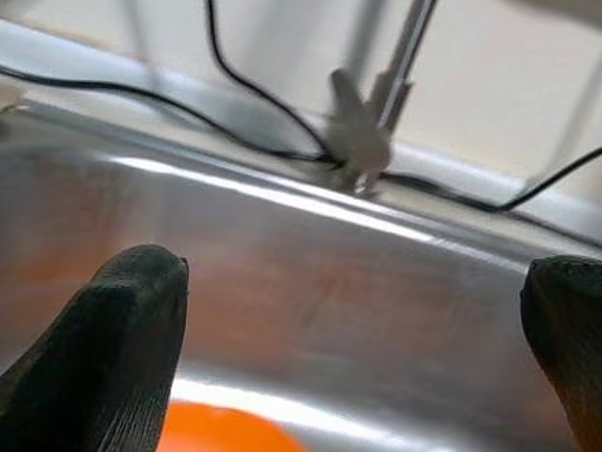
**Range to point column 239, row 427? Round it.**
Around 39 cm.

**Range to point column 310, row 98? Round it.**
Around 46 cm.

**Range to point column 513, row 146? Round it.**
Around 49 cm.

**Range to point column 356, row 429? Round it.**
Around 42 cm.

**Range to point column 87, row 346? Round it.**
Around 7 cm.

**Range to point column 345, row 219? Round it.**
Around 39 cm.

